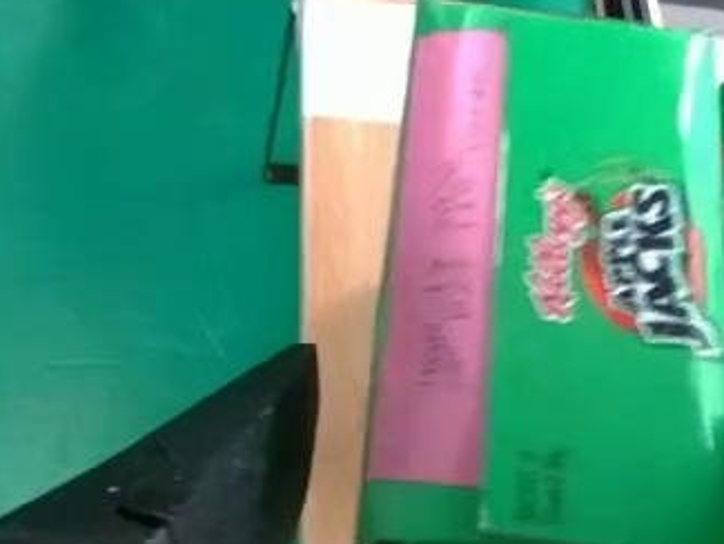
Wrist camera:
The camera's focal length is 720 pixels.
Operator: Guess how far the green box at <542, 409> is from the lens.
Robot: 77 millimetres
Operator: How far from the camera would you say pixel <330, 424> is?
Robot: 192 millimetres
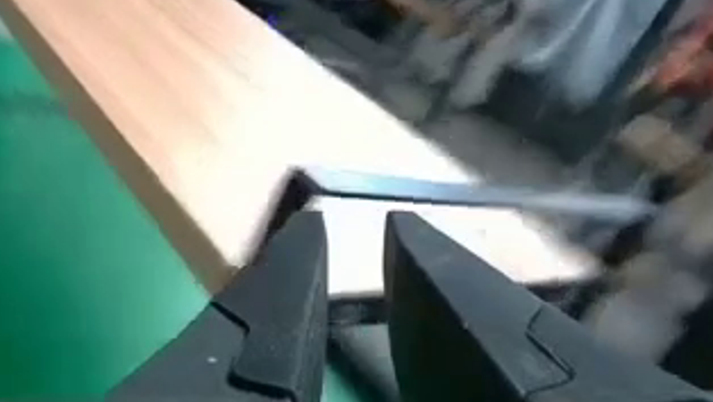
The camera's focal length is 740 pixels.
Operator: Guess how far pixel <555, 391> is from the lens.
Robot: 61 millimetres
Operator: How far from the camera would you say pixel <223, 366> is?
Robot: 64 millimetres
